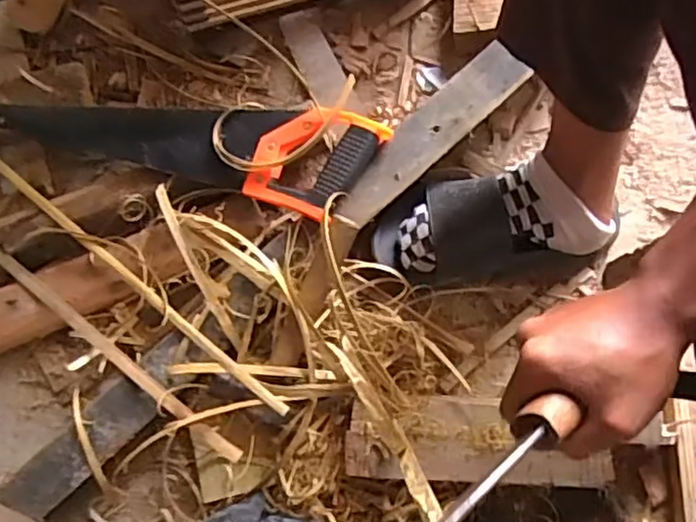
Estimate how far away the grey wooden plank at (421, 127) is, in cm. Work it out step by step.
Opposite edges: (334, 219), (515, 57)
Real size ≈ 25.9 cm
Size in pixels = √((515 − 334)² + (219 − 57)²) = 243 px
Focal length ≈ 650 px
Distance from the camera = focal length × real size ÷ size in pixels = 650 × 25.9 ÷ 243 = 69.3 cm
